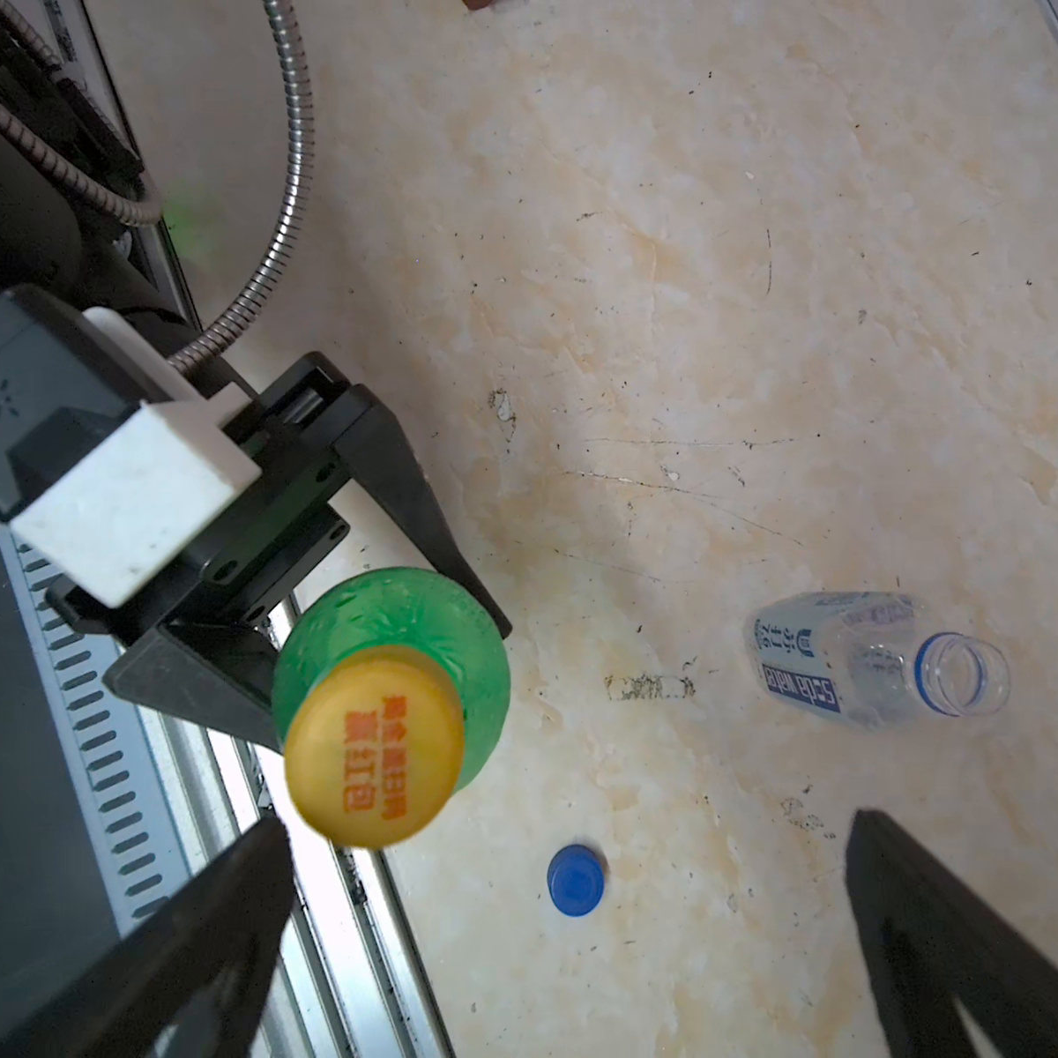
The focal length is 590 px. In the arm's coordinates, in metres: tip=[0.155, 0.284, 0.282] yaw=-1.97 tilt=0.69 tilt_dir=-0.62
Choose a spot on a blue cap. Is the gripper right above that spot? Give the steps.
Blue cap: at (576, 868)
Where the gripper would land: (498, 706)
Error right in the image: about 0.047 m
Error up in the image: about -0.085 m
Image right, in the arm's axes = (cos(yaw), sin(yaw)) = (cos(-1.97), sin(-1.97)) = (-0.389, -0.921)
Image up, in the arm's axes = (-sin(yaw), cos(yaw)) = (0.921, -0.389)
Move = error right * image right + error up * image up = 0.047 * (-0.389, -0.921) + (-0.085) * (0.921, -0.389) = (-0.097, -0.010) m
Goal = tip + move = (0.155, 0.284) + (-0.097, -0.010) = (0.058, 0.274) m
Distance to move = sqrt((-0.097)^2 + (-0.010)^2) = 0.098 m
Lined up (within 0.02 m)? 0.098 >= 0.02, so no
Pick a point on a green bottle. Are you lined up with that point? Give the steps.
Green bottle: at (393, 659)
Where the gripper would land: (498, 706)
Error right in the image: about -0.030 m
Error up in the image: about 0.028 m
Image right, in the arm's axes = (cos(yaw), sin(yaw)) = (cos(-1.97), sin(-1.97)) = (-0.389, -0.921)
Image up, in the arm's axes = (-sin(yaw), cos(yaw)) = (0.921, -0.389)
Move = error right * image right + error up * image up = -0.030 * (-0.389, -0.921) + 0.028 * (0.921, -0.389) = (0.037, 0.017) m
Goal = tip + move = (0.155, 0.284) + (0.037, 0.017) = (0.192, 0.301) m
Distance to move = sqrt(0.037^2 + 0.017^2) = 0.041 m
Lined up (within 0.02 m)? 0.041 >= 0.02, so no
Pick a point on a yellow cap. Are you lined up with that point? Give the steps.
Yellow cap: at (376, 740)
Where the gripper would land: (498, 706)
Error right in the image: about -0.033 m
Error up in the image: about 0.016 m (as if seen from straight overhead; perspective puts the point's pixel below the landing spot)
Image right, in the arm's axes = (cos(yaw), sin(yaw)) = (cos(-1.97), sin(-1.97)) = (-0.389, -0.921)
Image up, in the arm's axes = (-sin(yaw), cos(yaw)) = (0.921, -0.389)
Move = error right * image right + error up * image up = -0.033 * (-0.389, -0.921) + 0.016 * (0.921, -0.389) = (0.028, 0.024) m
Goal = tip + move = (0.155, 0.284) + (0.028, 0.024) = (0.183, 0.308) m
Distance to move = sqrt(0.028^2 + 0.024^2) = 0.037 m
Lined up (within 0.02 m)? 0.037 >= 0.02, so no
